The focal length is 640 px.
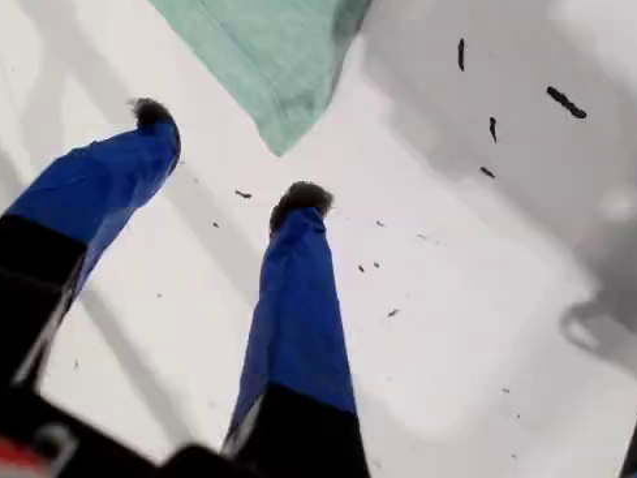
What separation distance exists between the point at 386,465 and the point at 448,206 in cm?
14.0

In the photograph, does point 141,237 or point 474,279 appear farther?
point 141,237

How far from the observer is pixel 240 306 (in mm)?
327

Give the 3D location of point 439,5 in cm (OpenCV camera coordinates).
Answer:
(3.9, -7.6, 21.3)

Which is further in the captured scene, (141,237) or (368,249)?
(141,237)

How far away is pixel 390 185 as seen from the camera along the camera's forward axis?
0.248m

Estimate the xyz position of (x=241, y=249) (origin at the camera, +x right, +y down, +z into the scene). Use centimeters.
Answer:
(-3.8, 0.5, 31.2)

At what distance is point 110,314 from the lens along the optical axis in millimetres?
414

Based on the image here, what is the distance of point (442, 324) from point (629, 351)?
6.6cm

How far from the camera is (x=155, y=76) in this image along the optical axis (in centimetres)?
30.6

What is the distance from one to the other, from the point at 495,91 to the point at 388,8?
0.046 meters

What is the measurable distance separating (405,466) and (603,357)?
0.373 ft

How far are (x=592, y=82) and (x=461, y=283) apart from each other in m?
0.085

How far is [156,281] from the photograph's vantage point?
370mm

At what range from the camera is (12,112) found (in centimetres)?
40.5

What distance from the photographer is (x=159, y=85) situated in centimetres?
30.7

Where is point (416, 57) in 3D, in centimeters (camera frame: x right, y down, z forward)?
(3.3, -6.2, 22.4)

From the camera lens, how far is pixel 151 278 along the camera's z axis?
37.2 cm

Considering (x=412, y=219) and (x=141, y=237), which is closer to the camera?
(x=412, y=219)

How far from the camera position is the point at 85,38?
0.334m

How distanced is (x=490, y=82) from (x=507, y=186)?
0.117 ft
